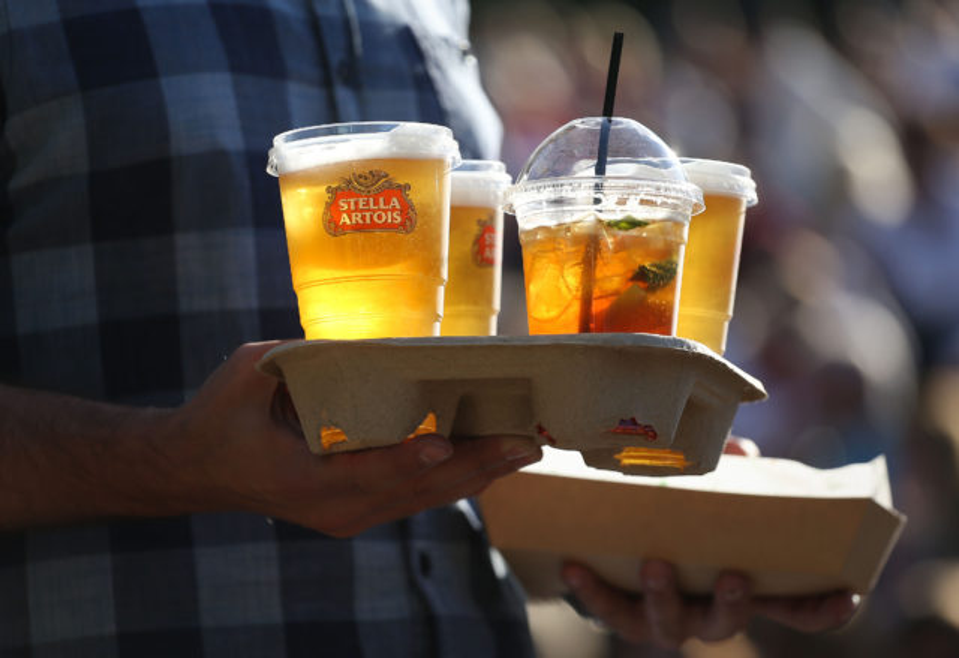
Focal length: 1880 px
### Before I do anything, I need to know how wide the plastic cup at pixel 367,225 is. In cm, please.
About 10.5 cm.

### Tell me how far into the scene the plastic cup at pixel 367,225 sits, measured from the camera. In cm, please.
About 91.4 cm.

### Let me know the depth of the black drinking straw at pixel 598,170. In cm, please.
About 95.3 cm.

### The dome plastic lid at pixel 621,165 is how far from the camera? In cm, please.
About 96.4 cm.

